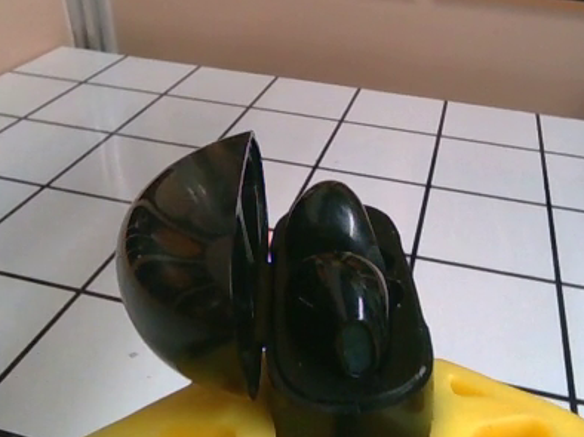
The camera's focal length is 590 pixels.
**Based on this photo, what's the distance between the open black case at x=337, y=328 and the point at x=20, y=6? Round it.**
Approximately 75 cm.

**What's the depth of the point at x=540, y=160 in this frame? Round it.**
It's 53 cm away.

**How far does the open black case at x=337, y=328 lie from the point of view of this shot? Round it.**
Looks like 7 cm.

